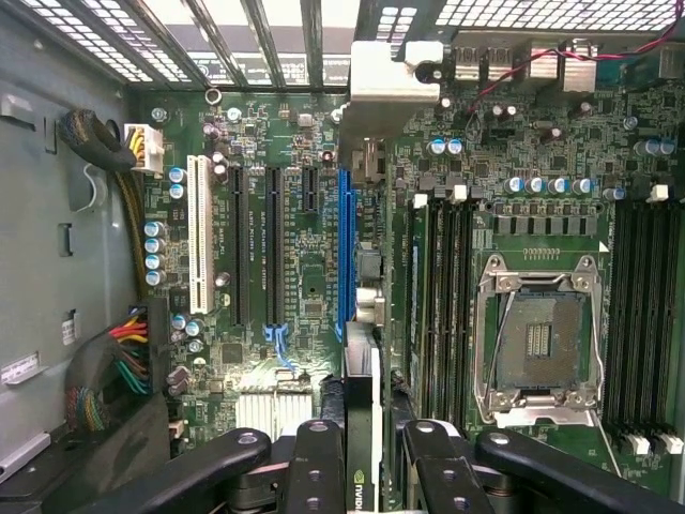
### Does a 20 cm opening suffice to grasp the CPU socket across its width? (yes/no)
yes

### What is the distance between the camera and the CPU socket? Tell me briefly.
The estimated depth of the CPU socket from the camera is 25.3 cm.

